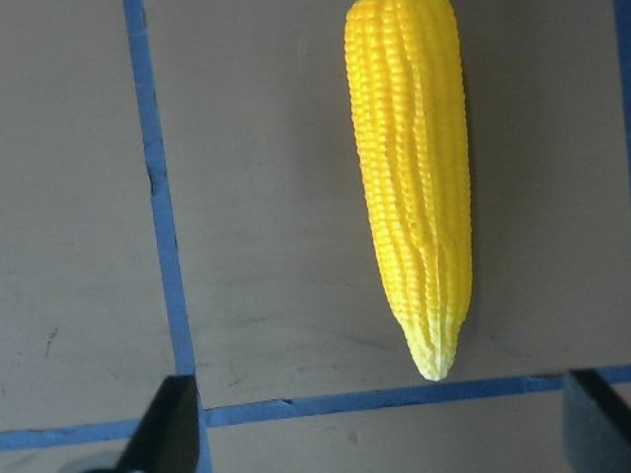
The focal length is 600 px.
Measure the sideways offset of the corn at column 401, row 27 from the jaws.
Right: 19 mm.
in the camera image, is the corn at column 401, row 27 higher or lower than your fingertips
Higher.
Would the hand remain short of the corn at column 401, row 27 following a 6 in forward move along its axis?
No.
